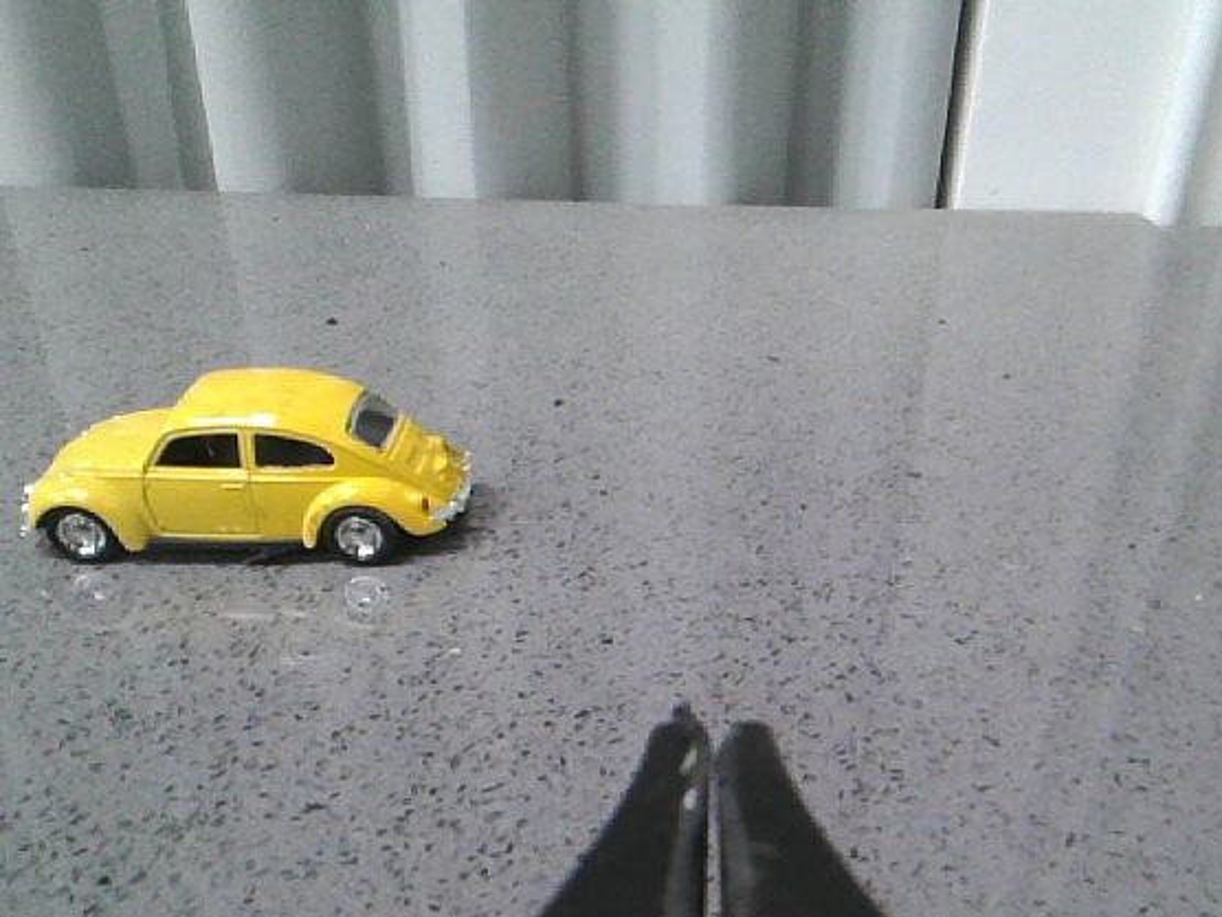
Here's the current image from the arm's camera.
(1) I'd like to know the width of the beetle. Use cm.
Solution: 4.8 cm
